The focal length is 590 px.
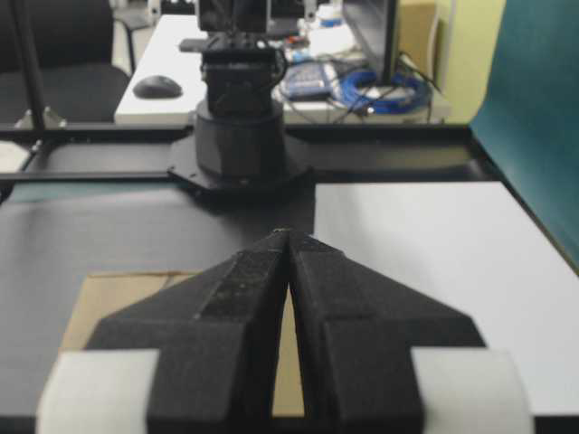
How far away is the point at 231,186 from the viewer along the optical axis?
780mm

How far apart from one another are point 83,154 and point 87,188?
0.14 metres

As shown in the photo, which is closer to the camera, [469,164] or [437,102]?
[469,164]

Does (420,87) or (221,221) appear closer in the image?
(221,221)

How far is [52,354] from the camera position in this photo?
0.53 meters

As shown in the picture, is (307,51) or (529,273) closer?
(529,273)

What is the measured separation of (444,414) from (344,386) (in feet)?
0.05

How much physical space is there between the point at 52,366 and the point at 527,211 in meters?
0.59

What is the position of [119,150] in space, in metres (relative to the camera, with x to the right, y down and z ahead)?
(-0.266, -0.120, 0.941)

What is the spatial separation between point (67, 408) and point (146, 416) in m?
0.01

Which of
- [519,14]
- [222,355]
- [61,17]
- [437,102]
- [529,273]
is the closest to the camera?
[222,355]

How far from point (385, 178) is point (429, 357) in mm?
775

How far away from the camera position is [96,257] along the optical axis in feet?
2.19

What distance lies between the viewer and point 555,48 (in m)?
0.71

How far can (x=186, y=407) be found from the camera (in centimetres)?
7.8

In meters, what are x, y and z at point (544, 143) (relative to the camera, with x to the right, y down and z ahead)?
(0.329, -0.105, 0.748)

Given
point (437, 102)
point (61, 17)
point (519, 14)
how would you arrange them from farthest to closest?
point (61, 17)
point (437, 102)
point (519, 14)

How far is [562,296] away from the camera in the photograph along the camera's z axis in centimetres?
59.4

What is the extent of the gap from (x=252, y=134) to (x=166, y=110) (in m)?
0.47

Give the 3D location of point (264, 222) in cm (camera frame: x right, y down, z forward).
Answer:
(-2.7, -0.3, 73.5)

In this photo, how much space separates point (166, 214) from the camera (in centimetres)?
75.4

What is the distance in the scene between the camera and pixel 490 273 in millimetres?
629

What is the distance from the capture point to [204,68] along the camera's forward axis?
0.71 meters
